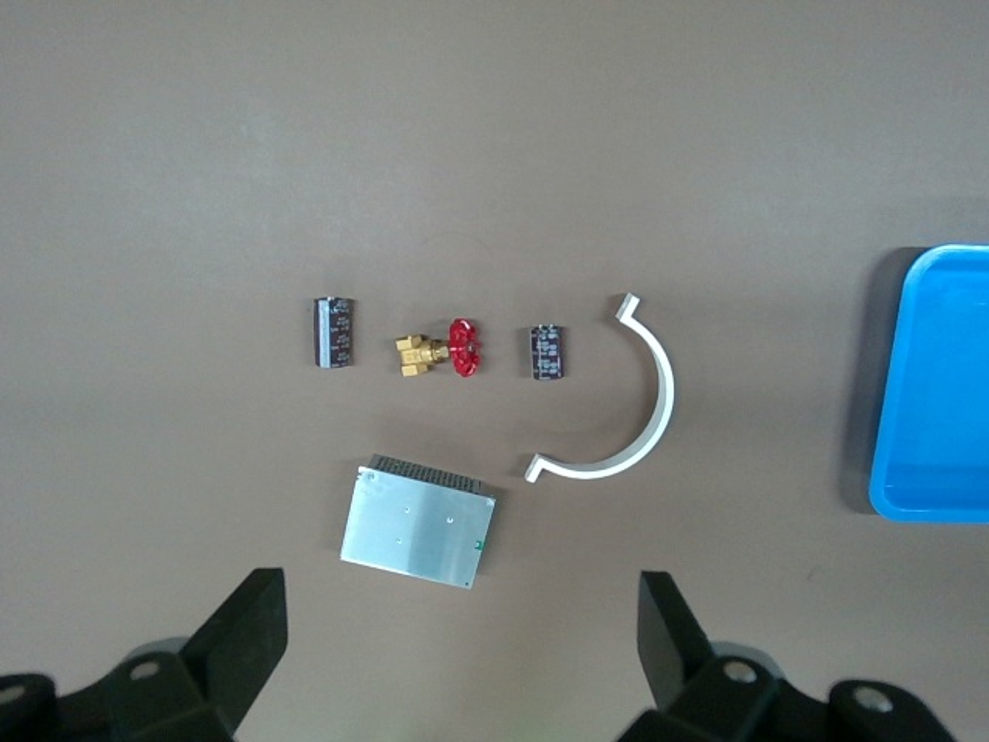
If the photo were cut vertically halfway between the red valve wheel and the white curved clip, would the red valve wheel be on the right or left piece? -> left
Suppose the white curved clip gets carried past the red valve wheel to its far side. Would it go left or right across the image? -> left
